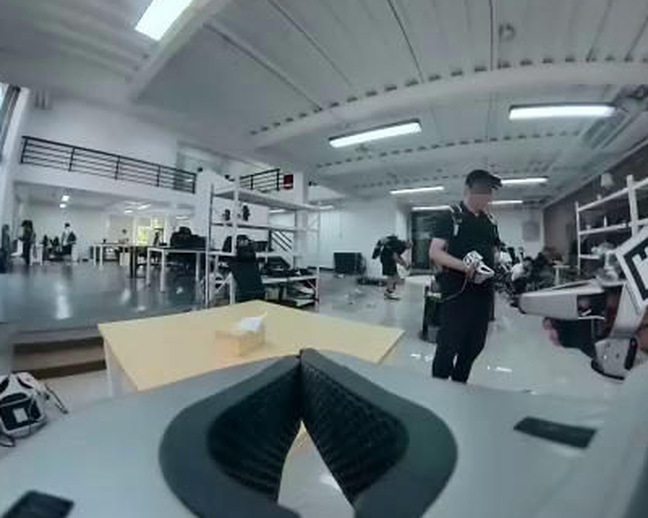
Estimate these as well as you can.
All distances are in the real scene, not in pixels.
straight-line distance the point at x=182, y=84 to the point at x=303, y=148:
7 feet.
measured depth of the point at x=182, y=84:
6 feet.
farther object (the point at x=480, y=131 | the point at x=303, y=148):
The point at x=303, y=148.
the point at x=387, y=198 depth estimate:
19 feet.
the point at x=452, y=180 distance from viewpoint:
17 feet.
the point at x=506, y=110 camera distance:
8 feet.
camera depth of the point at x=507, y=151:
11 feet.
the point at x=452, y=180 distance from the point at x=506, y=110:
10 feet.
